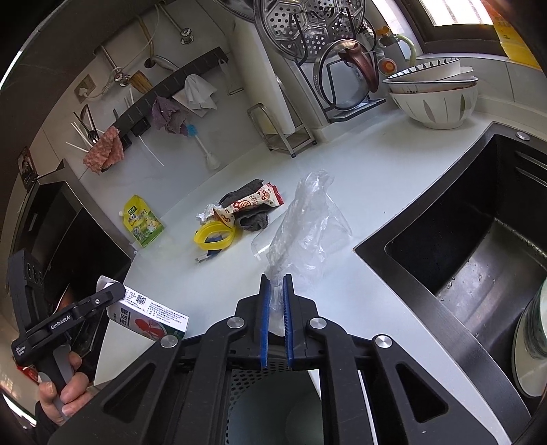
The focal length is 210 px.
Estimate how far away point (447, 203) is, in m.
0.193
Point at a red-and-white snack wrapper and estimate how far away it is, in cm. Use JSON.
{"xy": [268, 195], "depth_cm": 34.5}
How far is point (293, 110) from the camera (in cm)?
46.4
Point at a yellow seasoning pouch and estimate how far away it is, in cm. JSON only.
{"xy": [143, 224], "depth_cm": 67.8}
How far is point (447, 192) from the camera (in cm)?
18.8
